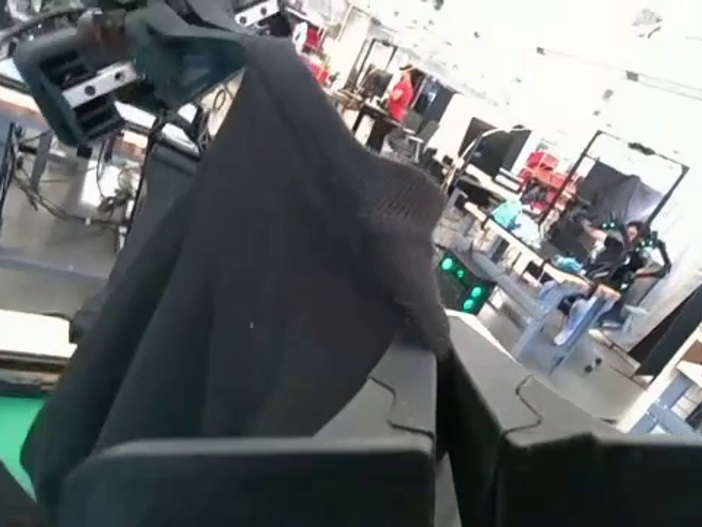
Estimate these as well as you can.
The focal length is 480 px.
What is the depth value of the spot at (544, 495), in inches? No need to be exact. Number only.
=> 2
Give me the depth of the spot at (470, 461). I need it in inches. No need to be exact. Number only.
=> 3
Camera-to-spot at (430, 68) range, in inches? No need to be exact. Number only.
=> 219
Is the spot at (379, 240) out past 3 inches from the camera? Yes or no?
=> yes
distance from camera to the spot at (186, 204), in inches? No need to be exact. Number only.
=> 6
